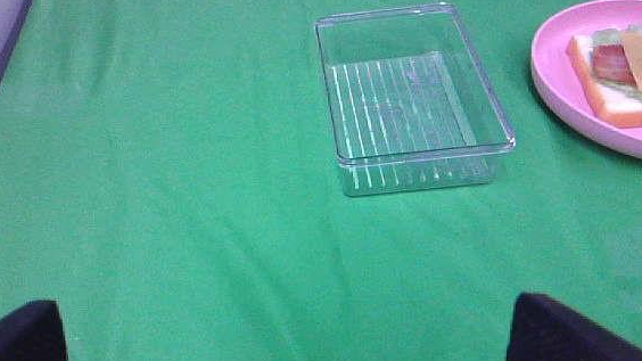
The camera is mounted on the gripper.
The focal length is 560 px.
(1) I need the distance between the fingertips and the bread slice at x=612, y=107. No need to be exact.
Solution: Distance from the claw tips to the bread slice at x=612, y=107 is estimated at 0.45 m.
